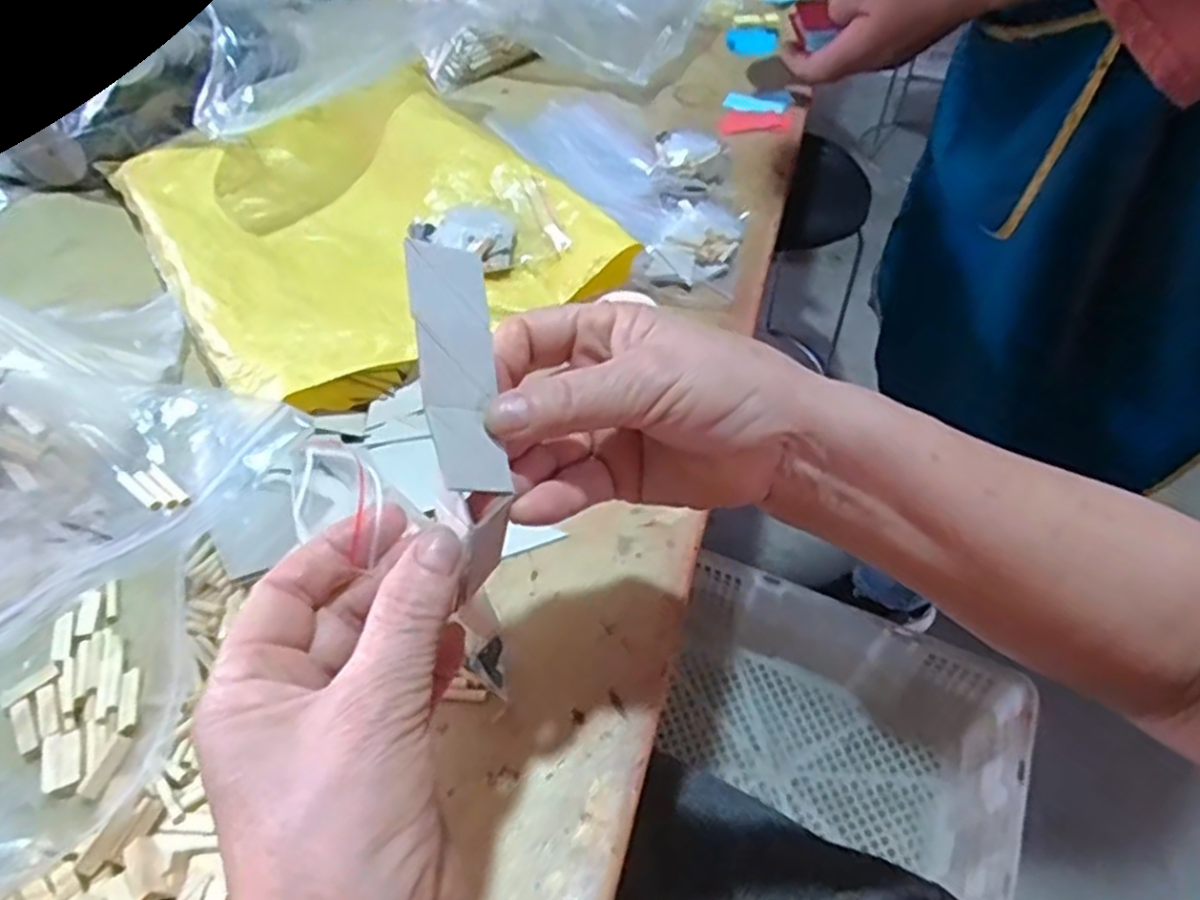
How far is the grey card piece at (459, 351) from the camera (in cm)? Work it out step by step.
Endpoints: (438, 243), (474, 492)
True span ≈ 8.4 cm
Span in the image = √((474 - 438)² + (492 - 243)²) = 252 px
Focal length ≈ 760 px
Distance = focal length · true span / span in the image = 760 · 8.4 / 252 = 25.3 cm
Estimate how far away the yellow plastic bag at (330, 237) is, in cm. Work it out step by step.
Endpoints: (216, 374), (588, 200)
True span ≈ 30.3 cm
Span in the image = √((588 - 216)² + (374 - 200)²) = 411 px
Distance = focal length · true span / span in the image = 760 · 30.3 / 411 = 56.0 cm
